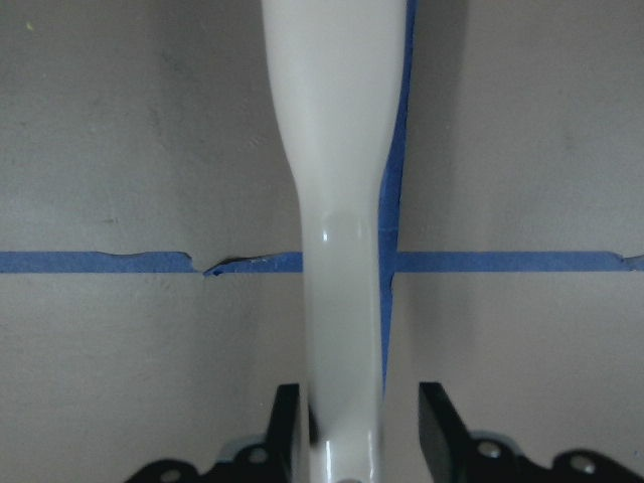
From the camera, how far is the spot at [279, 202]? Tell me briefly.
Depth: 19.2 centimetres.
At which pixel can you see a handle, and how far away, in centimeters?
[340, 262], 13.4 centimetres
